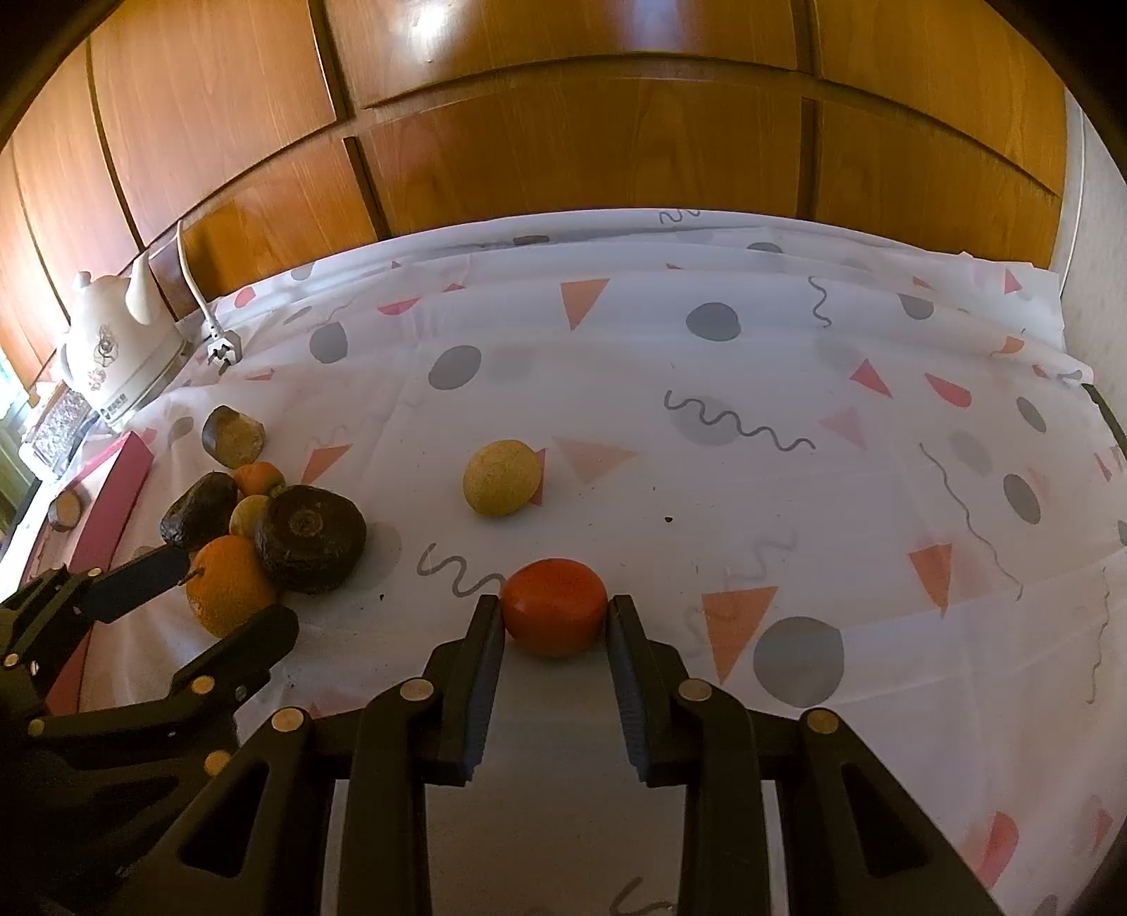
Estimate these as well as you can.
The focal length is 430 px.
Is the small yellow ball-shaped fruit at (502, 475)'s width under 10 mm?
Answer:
no
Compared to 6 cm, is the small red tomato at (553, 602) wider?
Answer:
no
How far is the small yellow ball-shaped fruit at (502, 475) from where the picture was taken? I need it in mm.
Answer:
Roughly 147 mm.
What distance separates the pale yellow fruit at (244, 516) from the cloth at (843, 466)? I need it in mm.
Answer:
Close to 245 mm.
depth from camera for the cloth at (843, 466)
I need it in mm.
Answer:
148 mm or so.
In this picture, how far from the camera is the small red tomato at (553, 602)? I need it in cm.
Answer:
The small red tomato at (553, 602) sits about 11.1 cm away.
